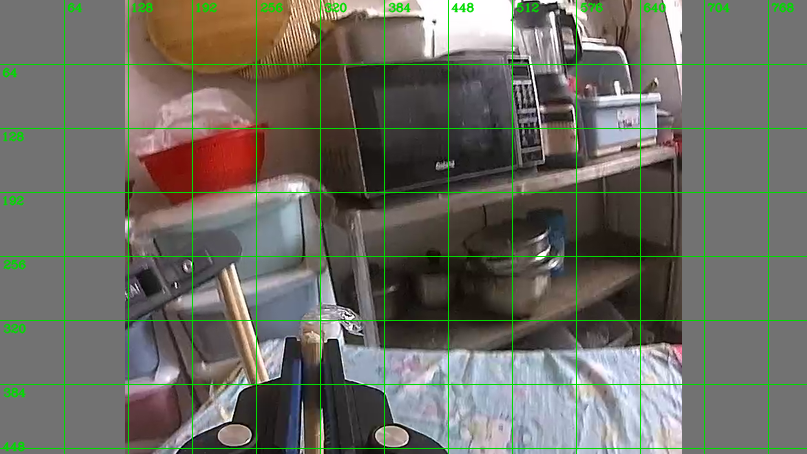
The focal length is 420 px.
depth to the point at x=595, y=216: 159.3 cm
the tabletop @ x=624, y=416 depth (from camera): 46.1 cm
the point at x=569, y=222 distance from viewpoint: 154.5 cm
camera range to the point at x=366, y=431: 8.1 cm
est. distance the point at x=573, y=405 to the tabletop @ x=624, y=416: 7.9 cm
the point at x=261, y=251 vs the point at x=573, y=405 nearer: the point at x=573, y=405
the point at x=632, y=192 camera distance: 145.5 cm
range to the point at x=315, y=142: 105.8 cm
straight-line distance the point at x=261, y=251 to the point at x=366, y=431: 74.2 cm
